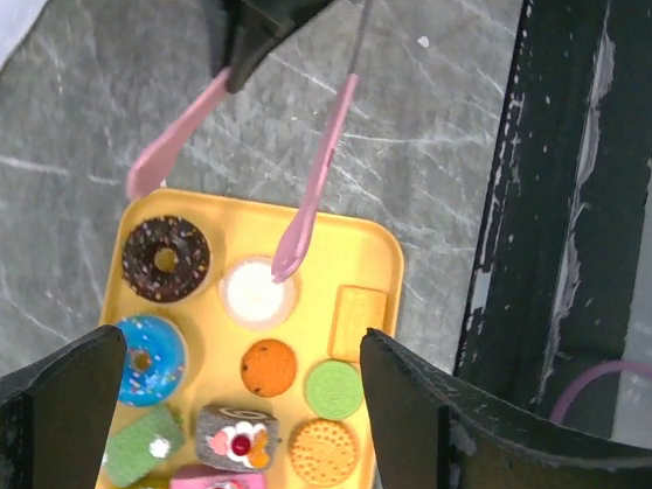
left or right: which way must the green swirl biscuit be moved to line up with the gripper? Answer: left
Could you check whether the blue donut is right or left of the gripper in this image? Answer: left
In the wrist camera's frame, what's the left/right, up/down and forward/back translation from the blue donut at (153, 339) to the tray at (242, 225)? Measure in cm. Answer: 6.2 right; 8.5 up; 3.7 forward
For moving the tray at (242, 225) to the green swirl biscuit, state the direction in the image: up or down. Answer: down
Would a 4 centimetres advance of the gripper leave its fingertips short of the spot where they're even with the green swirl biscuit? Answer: Yes
